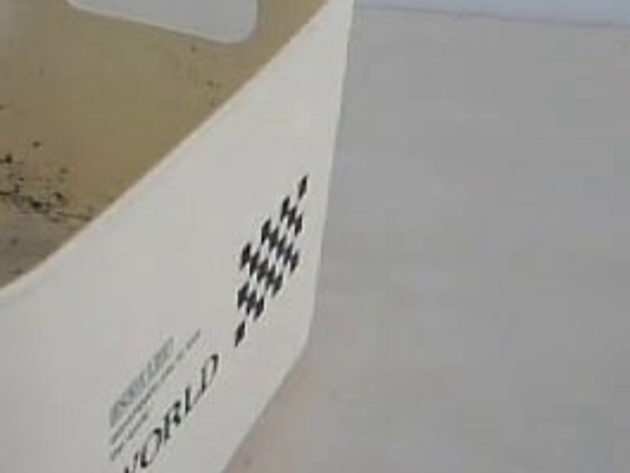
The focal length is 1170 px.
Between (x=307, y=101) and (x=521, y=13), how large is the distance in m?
0.37

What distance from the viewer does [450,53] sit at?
61.8cm

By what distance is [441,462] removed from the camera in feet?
1.21

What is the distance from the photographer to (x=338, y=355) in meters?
0.41

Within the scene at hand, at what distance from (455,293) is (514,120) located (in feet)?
0.47

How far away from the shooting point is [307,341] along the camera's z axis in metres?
0.41

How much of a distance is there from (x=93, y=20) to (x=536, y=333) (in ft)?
0.64

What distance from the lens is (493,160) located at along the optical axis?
52.6 cm

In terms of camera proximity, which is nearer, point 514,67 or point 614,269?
point 614,269

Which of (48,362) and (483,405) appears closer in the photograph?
(48,362)

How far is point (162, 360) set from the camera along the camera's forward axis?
0.875 ft

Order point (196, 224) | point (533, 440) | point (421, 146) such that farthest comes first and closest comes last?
1. point (421, 146)
2. point (533, 440)
3. point (196, 224)

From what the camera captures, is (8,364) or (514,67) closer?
(8,364)

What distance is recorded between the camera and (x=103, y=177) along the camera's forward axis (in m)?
0.46

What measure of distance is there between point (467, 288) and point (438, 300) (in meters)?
0.01

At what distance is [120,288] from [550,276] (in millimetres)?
259

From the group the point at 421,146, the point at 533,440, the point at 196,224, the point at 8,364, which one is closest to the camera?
the point at 8,364

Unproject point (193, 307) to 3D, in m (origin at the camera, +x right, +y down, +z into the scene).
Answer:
(-0.029, 0.017, 0.275)

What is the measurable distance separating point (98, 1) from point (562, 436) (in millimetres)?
396

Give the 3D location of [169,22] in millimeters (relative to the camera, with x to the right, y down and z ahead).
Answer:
(-79, -116, 639)

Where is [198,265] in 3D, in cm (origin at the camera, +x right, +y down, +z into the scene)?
(-2.7, 0.7, 26.8)

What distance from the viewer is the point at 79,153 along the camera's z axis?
1.484ft

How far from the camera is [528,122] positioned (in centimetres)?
55.9
